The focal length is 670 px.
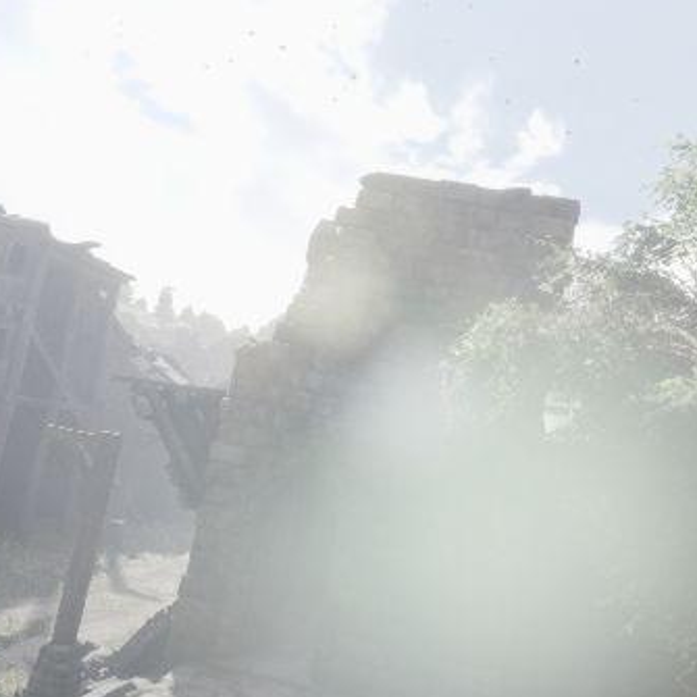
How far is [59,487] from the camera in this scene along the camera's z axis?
2928 centimetres

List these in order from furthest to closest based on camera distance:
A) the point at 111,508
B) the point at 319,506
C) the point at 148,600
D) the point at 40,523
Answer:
1. the point at 111,508
2. the point at 40,523
3. the point at 148,600
4. the point at 319,506

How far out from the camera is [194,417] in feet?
50.7

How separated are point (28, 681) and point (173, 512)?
24013 millimetres

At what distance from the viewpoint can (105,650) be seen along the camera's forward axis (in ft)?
44.9

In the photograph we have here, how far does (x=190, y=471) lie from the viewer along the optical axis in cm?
1340

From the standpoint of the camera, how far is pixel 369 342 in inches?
503

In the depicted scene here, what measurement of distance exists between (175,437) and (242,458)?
1.66 meters

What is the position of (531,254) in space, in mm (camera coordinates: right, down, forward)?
(3506, -1774, 12541)

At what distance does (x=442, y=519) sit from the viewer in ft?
39.8

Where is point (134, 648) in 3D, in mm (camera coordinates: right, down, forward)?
(-4069, 5734, 12913)

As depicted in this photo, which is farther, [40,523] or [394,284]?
[40,523]

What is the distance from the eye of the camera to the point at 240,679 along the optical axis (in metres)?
11.9

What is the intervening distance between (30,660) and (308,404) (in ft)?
24.4

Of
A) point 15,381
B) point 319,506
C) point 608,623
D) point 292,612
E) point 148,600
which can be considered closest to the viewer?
point 608,623

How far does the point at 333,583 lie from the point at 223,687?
2.50 meters

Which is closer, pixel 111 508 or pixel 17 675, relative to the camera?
pixel 17 675

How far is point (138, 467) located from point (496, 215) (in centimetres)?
2742

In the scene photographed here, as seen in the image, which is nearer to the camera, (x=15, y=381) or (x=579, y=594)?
(x=579, y=594)

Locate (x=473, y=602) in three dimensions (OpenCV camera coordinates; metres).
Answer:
(2.25, 4.55, 11.86)

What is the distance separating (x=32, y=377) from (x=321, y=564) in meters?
15.5

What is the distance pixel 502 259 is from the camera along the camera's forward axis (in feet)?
41.4

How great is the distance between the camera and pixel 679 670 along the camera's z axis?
15073mm
